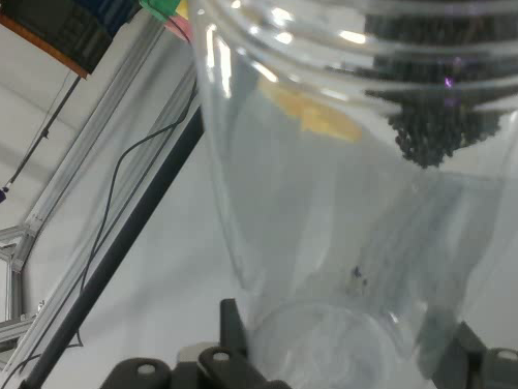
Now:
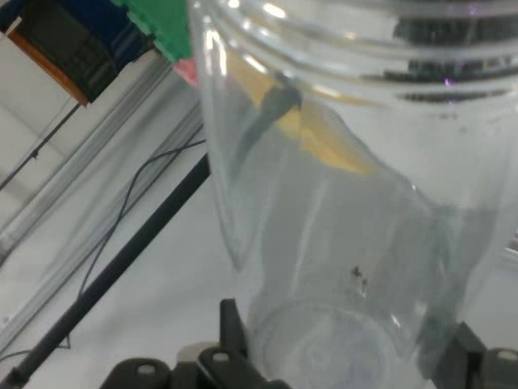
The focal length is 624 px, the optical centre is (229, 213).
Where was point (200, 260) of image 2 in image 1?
[214, 224]
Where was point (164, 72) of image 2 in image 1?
[160, 30]
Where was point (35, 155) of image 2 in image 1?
[46, 134]
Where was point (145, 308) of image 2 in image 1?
[168, 279]
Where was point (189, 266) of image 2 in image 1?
[205, 232]
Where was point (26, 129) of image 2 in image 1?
[32, 108]
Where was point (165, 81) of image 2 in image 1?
[162, 38]
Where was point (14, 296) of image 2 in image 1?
[48, 277]
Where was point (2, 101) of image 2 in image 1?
[4, 85]
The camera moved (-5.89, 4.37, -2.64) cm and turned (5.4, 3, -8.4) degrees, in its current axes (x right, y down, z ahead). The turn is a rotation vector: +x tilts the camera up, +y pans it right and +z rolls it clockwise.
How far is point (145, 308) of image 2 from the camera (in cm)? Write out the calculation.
In image 1: (168, 279)
Lens distortion: small
Without the rotation = (168, 279) rotated by (-5.4, -3, 8.4) degrees = (120, 327)
Shift in x = 120 − 145 = -25 px
Pixels from centre = 120 − 229 = -109 px
Depth = (focal length × move right − pixels from centre × move ahead) ÷ shift = (624 × (-5.89) − (-109) × (-2.64)) ÷ (-25) = (-3675.36 − 287.76) ÷ (-25) = -3963.12 ÷ (-25) = 158.5 cm
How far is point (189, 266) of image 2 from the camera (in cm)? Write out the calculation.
In image 1: (205, 232)
Lens distortion: small
Without the rotation = (205, 232) rotated by (-5.4, -3, 8.4) degrees = (165, 285)
Shift in x = 165 − 189 = -24 px
Pixels from centre = 165 − 229 = -64 px
Depth = (focal length × move right − pixels from centre × move ahead) ÷ shift = (624 × (-5.89) − (-64) × (-2.64)) ÷ (-24) = (-3675.36 − 168.96) ÷ (-24) = -3844.32 ÷ (-24) = 160.2 cm
